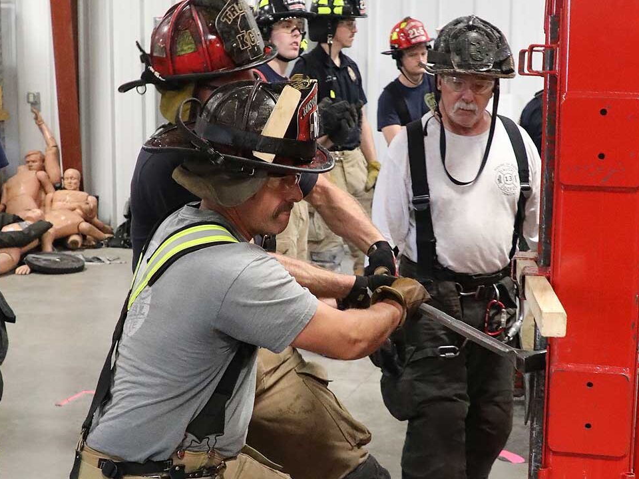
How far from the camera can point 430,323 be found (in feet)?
11.7

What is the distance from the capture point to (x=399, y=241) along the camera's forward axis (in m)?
3.83

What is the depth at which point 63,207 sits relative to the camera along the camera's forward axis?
10151 mm

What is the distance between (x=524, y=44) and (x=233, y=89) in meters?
7.34

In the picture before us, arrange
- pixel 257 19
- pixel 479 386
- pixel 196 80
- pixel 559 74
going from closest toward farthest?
pixel 559 74, pixel 196 80, pixel 479 386, pixel 257 19

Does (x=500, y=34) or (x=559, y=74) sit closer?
(x=559, y=74)

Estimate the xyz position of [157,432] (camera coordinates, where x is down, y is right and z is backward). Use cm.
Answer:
(48, -40, -231)

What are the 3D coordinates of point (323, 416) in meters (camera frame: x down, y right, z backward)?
(0.59, 0.01, -3.07)

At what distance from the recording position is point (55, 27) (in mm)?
10436

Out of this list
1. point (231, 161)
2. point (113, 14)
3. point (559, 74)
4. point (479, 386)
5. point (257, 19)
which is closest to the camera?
point (559, 74)

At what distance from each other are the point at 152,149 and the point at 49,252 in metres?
7.25

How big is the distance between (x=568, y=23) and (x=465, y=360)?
2028 mm

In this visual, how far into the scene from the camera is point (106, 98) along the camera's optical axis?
35.4 ft

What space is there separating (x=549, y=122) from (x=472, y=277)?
66.8 inches

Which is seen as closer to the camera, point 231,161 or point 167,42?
point 231,161

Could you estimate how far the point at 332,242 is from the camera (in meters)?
7.90

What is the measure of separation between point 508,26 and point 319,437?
694cm

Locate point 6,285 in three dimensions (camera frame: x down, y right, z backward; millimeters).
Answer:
(422, -2851, -8559)

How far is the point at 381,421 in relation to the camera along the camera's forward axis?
5.33 metres

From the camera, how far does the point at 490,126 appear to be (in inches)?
149

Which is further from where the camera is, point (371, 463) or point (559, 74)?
point (371, 463)

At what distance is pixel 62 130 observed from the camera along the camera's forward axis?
10.7 m

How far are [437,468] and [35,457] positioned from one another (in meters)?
2.39
